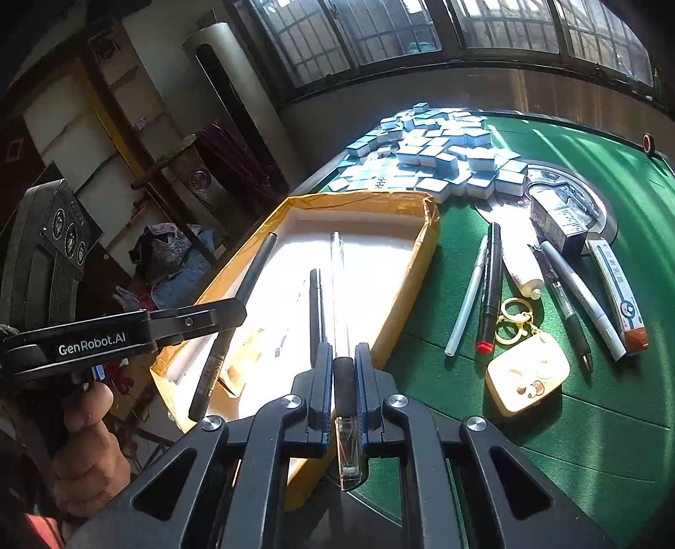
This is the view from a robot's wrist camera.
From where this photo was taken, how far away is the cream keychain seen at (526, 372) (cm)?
14 centimetres
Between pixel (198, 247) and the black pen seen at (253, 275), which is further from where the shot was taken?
pixel (198, 247)
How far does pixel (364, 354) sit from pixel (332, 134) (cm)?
185 centimetres
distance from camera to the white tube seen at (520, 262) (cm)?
20 centimetres
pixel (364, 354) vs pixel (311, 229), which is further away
pixel (311, 229)
